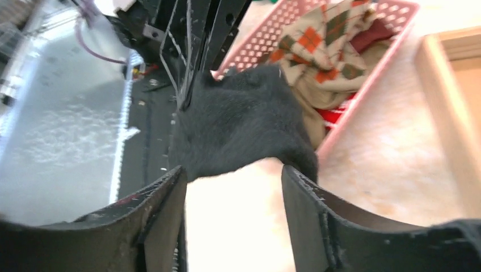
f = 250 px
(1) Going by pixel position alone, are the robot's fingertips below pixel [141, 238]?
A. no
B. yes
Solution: A
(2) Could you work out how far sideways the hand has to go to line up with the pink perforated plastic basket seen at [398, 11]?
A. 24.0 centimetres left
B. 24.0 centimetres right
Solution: B
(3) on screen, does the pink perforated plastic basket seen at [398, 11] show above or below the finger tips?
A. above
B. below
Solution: A
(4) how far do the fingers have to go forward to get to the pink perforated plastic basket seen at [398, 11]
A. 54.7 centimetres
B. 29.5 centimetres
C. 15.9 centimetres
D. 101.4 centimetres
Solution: B
